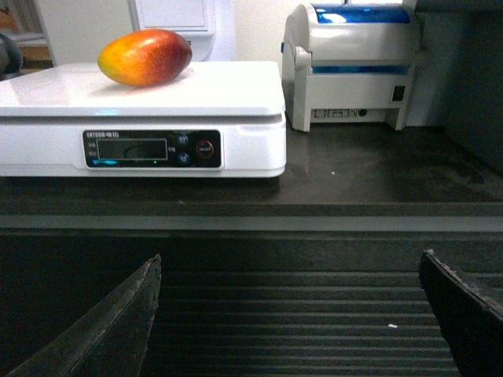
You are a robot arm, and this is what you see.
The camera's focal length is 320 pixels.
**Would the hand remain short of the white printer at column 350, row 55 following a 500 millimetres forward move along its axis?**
No

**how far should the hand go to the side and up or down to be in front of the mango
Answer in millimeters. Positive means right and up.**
[-128, 30]

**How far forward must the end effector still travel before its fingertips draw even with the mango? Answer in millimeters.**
284

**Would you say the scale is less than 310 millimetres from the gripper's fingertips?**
Yes

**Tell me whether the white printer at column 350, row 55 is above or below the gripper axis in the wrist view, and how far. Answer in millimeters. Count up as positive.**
21

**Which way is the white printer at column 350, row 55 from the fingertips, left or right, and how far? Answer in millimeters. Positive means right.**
110

